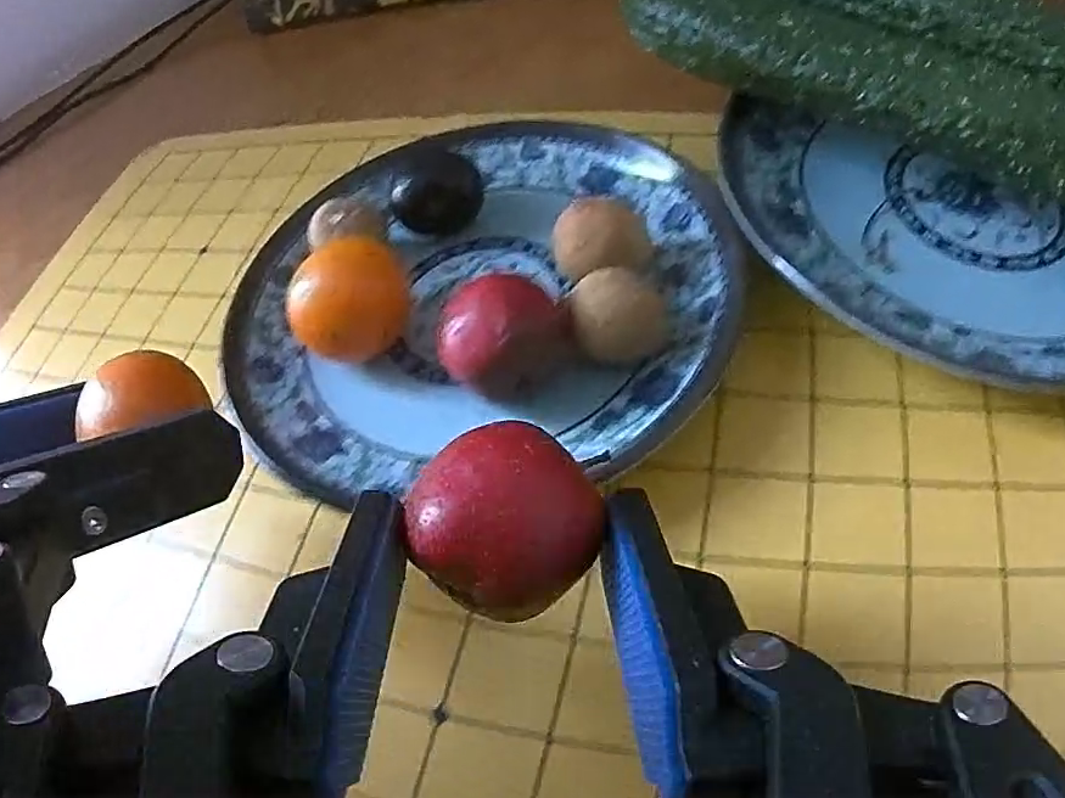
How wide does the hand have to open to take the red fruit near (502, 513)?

28 millimeters

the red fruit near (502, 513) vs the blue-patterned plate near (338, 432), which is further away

the blue-patterned plate

